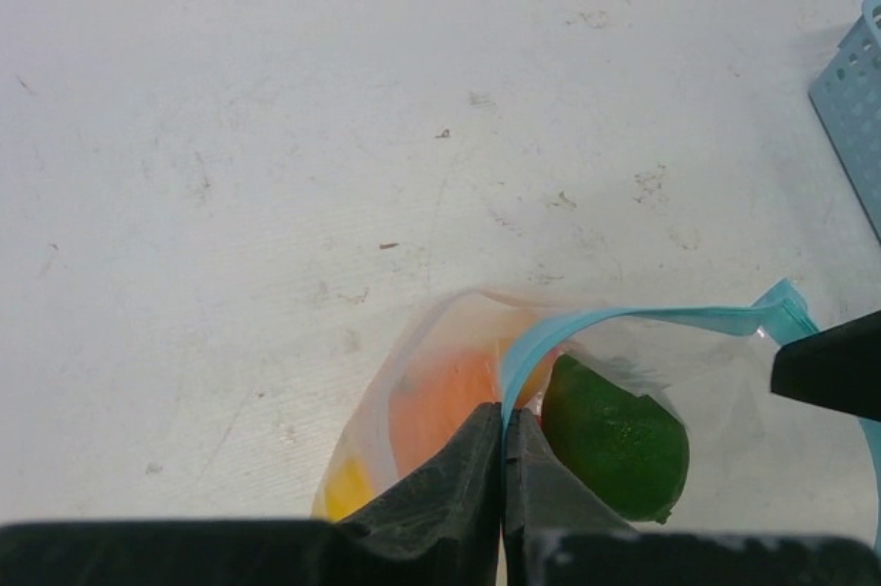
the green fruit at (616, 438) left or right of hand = right
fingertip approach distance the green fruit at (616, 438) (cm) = 6
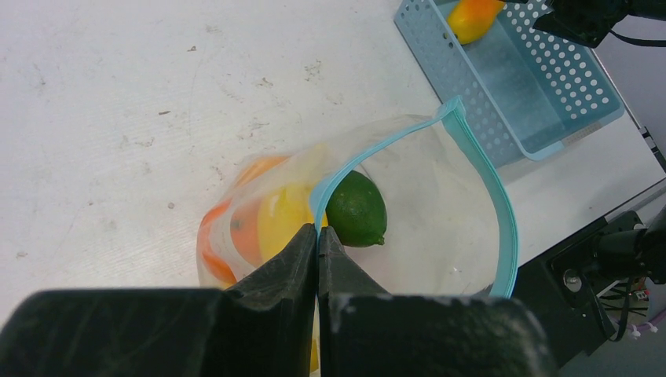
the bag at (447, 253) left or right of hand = right
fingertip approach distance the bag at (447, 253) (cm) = 13
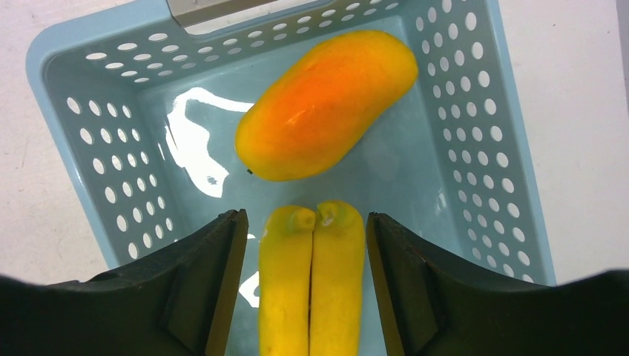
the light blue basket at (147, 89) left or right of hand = left
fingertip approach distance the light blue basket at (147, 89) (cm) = 10
